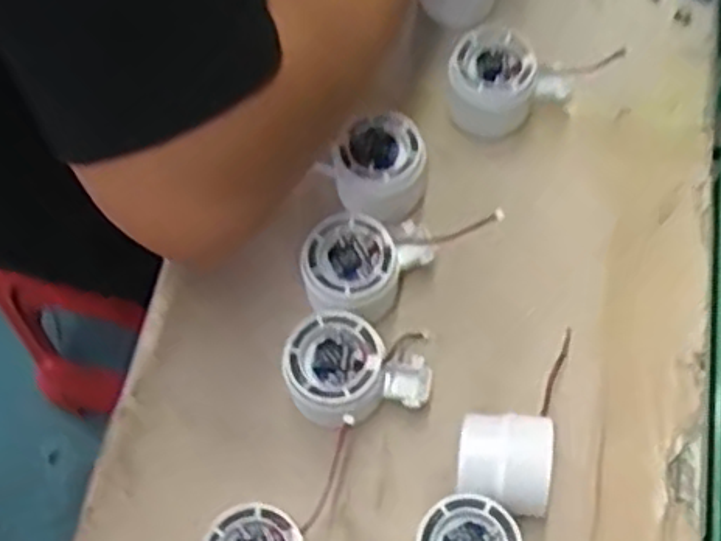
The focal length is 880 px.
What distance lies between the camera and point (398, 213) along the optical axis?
1.895 ft

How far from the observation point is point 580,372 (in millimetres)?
523

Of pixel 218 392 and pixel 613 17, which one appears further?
pixel 613 17

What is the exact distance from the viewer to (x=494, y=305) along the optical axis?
0.572m

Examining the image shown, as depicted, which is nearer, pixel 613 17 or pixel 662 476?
pixel 662 476

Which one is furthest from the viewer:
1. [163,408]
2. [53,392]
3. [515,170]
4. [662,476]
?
[53,392]

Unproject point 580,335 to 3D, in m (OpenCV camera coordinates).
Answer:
(0.133, 0.039, 0.536)

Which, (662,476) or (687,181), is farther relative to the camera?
(687,181)

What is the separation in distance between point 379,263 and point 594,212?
0.173 m

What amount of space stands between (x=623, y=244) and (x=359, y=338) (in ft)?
0.651

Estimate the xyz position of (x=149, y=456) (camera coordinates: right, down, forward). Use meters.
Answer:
(-0.129, 0.114, 0.542)

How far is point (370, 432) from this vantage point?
52.5cm

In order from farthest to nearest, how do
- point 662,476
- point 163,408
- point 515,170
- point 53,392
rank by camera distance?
1. point 53,392
2. point 515,170
3. point 163,408
4. point 662,476

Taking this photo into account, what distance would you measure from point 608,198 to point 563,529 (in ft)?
0.749

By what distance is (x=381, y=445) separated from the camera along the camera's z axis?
522 millimetres

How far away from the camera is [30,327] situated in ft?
3.825

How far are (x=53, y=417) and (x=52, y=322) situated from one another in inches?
5.62

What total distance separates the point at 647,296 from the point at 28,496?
1157 mm

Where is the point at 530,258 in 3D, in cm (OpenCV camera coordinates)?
(11.3, -0.8, 59.0)

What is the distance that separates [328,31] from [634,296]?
0.854ft

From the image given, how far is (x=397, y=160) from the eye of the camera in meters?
0.548

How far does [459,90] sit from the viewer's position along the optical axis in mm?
588

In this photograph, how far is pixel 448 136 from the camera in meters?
0.612
